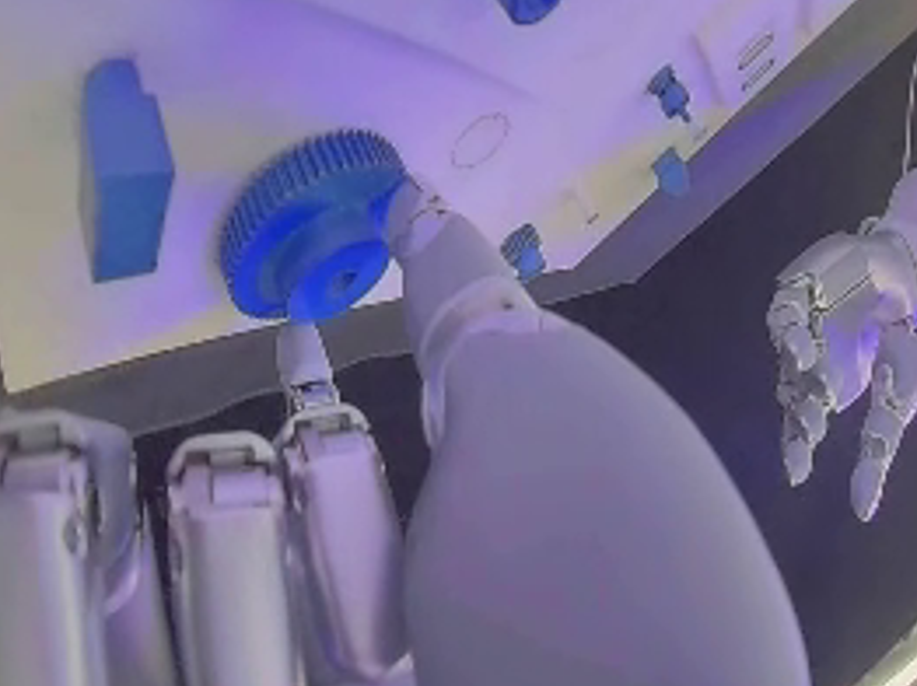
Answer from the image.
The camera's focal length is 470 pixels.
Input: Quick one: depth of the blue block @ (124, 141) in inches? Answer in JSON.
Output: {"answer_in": 2.4}
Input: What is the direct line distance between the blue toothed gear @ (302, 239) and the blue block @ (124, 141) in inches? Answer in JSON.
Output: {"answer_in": 2.4}
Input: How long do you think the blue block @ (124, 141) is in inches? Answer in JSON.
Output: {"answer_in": 1.2}
